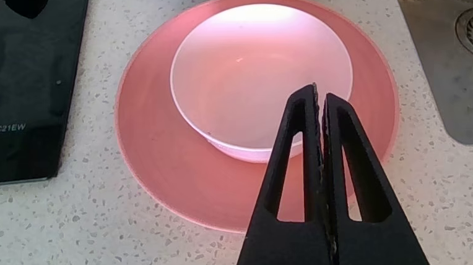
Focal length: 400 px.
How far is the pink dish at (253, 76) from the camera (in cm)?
26.0
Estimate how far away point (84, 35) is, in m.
0.314
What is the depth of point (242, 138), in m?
0.268
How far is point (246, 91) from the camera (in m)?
0.282
